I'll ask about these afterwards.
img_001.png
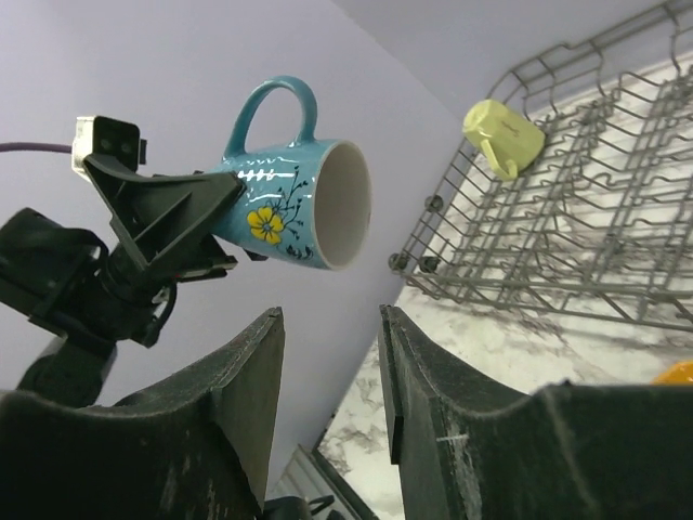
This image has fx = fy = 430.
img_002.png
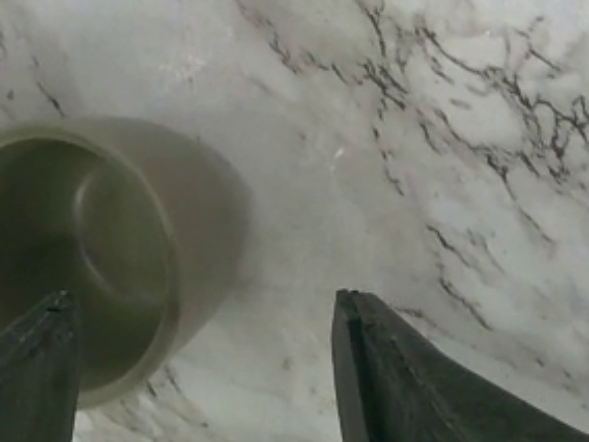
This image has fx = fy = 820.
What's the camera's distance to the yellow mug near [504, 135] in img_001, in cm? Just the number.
65.6
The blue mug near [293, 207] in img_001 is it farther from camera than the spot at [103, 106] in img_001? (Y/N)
N
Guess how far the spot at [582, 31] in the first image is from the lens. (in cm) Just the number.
61.6
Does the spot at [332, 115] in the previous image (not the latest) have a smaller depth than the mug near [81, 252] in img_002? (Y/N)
N
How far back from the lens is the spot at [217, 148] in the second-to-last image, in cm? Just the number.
71.3
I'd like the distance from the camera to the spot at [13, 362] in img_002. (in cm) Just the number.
10.8
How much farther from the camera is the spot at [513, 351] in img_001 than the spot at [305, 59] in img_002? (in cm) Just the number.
30.7
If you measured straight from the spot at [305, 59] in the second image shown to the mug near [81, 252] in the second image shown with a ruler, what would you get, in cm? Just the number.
8.0
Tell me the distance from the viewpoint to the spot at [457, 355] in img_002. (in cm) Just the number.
21.0
